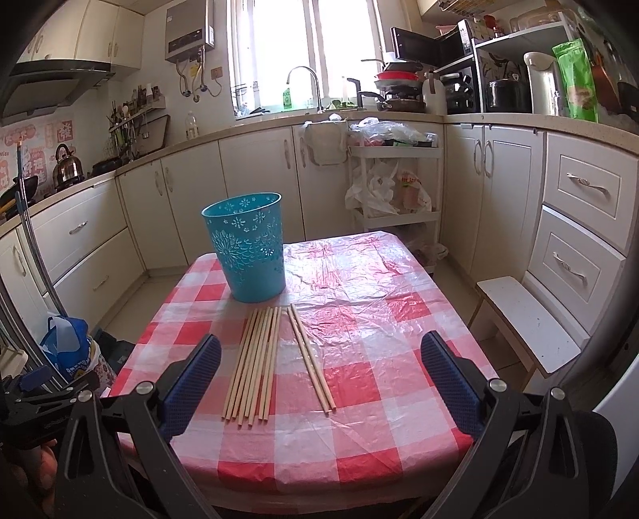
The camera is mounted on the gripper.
### Depth of the point at (x=263, y=314) minus depth of the point at (x=329, y=439), in inches?
Around 7.1 inches.

### How far back from the point at (x=216, y=298) is the point at (x=292, y=106) along the optical axis, in inches?
Around 39.5 inches.

### what is distance between the point at (x=263, y=314) and the point at (x=329, y=439)
I need it in inches.
Around 8.8 inches.

